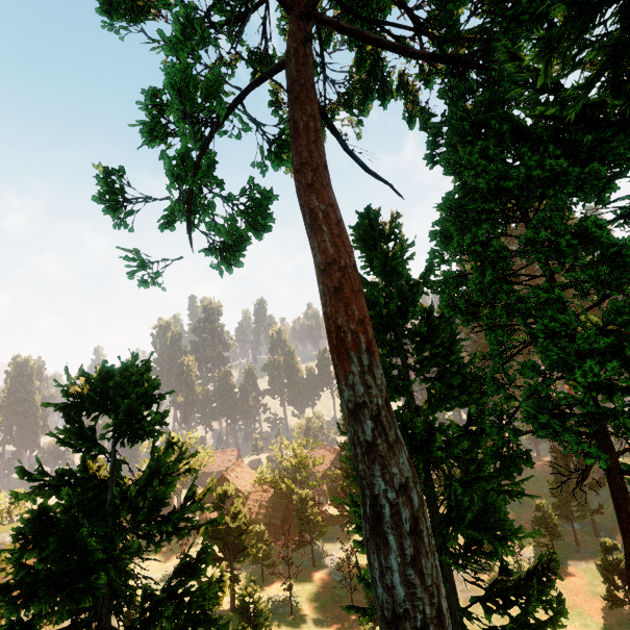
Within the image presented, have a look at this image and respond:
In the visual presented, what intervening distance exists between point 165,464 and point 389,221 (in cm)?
1362

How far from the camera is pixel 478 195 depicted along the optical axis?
13561 millimetres

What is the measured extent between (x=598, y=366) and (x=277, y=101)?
24290 millimetres

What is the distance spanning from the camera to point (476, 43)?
18.4 m

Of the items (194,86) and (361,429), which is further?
(194,86)

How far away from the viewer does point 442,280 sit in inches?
576

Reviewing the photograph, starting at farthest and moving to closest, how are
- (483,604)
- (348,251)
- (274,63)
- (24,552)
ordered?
(274,63) > (483,604) > (24,552) > (348,251)

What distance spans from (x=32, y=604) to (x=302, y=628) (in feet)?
98.6

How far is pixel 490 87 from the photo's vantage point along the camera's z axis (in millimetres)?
14116

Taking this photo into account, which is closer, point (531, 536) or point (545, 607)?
point (531, 536)

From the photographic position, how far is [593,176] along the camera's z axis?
36.8 ft

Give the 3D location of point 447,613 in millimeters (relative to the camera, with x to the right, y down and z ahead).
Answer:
(2393, 5408, 6030)

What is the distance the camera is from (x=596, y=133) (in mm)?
11242

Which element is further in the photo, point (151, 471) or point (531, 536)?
point (151, 471)

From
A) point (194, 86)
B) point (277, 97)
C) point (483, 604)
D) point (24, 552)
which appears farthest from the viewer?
point (277, 97)

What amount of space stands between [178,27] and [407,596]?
59.9 ft

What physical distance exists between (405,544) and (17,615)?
35.1ft

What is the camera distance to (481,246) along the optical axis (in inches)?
559

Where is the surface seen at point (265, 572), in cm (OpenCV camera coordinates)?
(-624, 3212, 4164)

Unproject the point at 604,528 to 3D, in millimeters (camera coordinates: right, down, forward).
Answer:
(34645, 25558, 39849)

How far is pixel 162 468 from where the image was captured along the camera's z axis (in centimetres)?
1223

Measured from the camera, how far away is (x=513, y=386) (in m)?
12.0

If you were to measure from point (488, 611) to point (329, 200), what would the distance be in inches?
595
